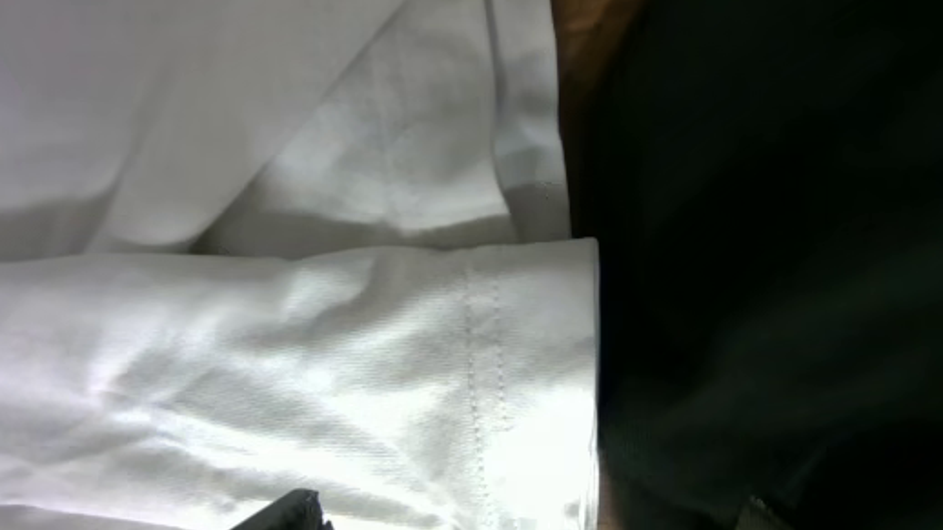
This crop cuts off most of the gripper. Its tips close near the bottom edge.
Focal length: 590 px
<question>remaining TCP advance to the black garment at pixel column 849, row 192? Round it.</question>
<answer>3 centimetres</answer>
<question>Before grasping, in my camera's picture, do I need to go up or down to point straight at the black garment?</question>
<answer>up</answer>
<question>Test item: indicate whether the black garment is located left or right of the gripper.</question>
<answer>right</answer>
